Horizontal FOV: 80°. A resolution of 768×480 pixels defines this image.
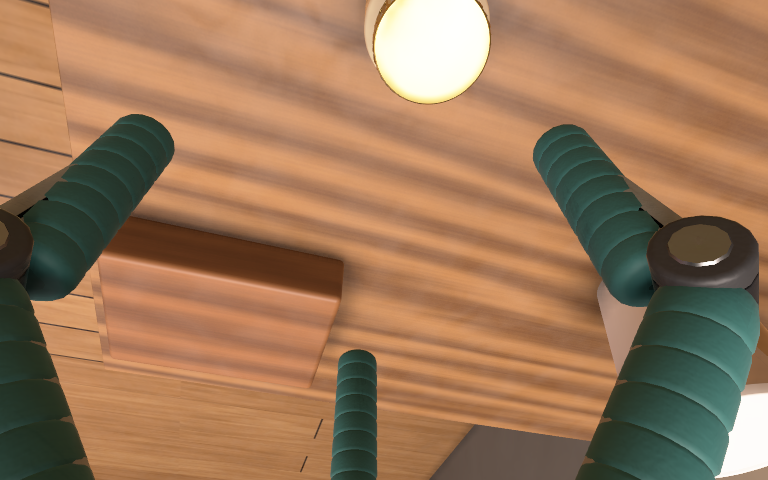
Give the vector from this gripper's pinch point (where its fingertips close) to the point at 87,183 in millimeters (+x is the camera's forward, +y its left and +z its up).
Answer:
(-47, 46, 8)

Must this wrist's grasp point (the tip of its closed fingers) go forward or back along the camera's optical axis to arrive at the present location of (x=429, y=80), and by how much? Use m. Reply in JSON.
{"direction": "forward", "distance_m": 0.130}

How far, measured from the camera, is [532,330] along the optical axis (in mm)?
560

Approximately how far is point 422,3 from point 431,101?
2.09 inches

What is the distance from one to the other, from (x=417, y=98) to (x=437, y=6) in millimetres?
50

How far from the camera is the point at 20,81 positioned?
1026mm

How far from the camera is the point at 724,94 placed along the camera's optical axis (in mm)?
371

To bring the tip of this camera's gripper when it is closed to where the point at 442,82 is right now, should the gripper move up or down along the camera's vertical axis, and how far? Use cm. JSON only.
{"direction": "up", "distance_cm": 8.8}

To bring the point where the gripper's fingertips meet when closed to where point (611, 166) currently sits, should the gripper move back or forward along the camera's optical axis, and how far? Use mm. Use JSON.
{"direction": "back", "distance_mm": 38}

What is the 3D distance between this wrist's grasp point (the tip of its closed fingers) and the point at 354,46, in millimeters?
258

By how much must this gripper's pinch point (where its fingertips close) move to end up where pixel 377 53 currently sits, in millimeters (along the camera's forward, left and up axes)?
(120, -4, 101)

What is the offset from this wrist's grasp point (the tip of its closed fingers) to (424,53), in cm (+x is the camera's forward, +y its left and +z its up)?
(12.1, -3.0, 10.1)

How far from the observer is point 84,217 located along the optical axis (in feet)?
0.255

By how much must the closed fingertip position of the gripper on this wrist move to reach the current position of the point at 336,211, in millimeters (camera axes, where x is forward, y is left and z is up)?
(311, 38, 26)

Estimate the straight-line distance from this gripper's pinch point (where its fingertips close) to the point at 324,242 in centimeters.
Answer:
34.0

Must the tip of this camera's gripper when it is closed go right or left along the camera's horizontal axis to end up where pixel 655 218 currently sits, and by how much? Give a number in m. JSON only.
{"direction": "right", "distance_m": 0.054}

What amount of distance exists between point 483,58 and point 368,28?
0.232ft

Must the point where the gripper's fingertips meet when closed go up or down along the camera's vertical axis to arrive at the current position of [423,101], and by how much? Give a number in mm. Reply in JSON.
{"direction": "up", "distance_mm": 80}

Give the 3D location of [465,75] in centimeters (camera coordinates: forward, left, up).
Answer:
(25.8, -4.6, 9.3)

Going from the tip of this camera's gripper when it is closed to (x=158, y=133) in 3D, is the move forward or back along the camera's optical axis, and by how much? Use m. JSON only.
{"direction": "back", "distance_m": 0.027}
